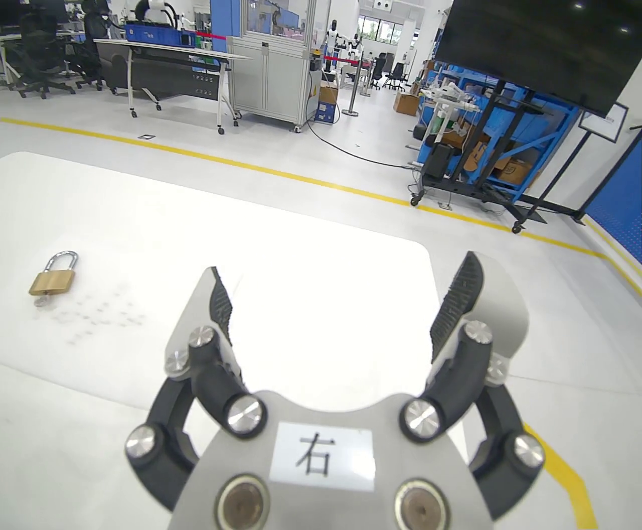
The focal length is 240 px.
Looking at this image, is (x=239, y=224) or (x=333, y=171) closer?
(x=239, y=224)

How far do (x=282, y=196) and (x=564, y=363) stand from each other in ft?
6.51

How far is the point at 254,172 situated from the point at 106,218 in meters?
1.78

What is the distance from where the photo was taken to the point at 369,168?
2504 mm

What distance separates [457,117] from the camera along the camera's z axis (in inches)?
107.44

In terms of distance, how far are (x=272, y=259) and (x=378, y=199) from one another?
1.83 meters

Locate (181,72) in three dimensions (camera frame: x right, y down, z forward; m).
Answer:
(-1.521, -1.901, 2.388)

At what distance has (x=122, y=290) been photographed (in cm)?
30.4

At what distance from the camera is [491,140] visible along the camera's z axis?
90.46 inches

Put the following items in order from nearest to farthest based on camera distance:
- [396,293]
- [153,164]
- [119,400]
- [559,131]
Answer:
1. [119,400]
2. [396,293]
3. [153,164]
4. [559,131]

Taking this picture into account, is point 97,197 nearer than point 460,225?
Yes

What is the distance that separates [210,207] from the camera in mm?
464

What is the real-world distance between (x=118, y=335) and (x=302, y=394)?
0.744 feet

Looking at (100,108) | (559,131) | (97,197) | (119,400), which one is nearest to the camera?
(119,400)

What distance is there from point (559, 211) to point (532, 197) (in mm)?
358

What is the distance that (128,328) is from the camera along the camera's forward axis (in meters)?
0.27

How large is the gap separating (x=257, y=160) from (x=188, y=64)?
134.3cm

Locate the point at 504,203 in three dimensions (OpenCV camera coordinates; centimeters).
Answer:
(165.9, -45.1, 215.9)

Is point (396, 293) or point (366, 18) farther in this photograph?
point (366, 18)

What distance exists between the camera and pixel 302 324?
0.32 m

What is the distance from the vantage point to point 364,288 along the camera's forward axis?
0.38 metres

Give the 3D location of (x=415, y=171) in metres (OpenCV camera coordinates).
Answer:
(1.012, -0.901, 2.663)

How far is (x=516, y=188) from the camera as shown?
2605mm
